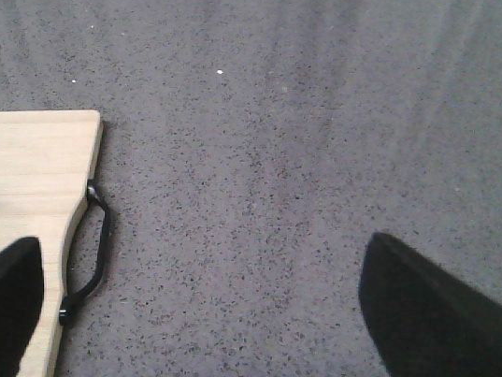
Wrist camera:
I need to point straight at the black handle. How much left/right, how much up/down? No need to be exact. Answer in a sentence.
Answer:
For the TCP to aim directly at the black handle, the required in-plane correction is 8 cm left and 12 cm down.
Tell me the along-axis distance from the gripper's tips to the black handle. No need to be exact. Answer in a sentence.
Answer:
Looking down the gripper's axis, the fingertips are behind the black handle by 14 cm.
